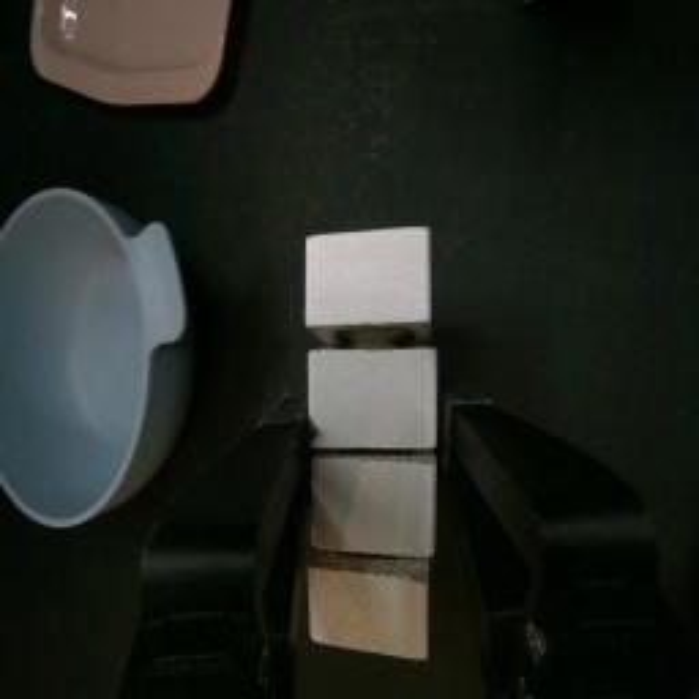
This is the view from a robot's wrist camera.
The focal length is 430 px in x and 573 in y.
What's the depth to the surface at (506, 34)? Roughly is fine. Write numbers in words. eighteen centimetres
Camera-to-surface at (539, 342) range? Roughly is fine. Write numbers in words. seventeen centimetres
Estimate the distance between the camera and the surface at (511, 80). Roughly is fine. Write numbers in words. seventeen centimetres
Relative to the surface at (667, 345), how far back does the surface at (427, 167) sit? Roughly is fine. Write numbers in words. three centimetres
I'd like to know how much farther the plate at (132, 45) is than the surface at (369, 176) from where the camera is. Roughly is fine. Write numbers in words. five centimetres
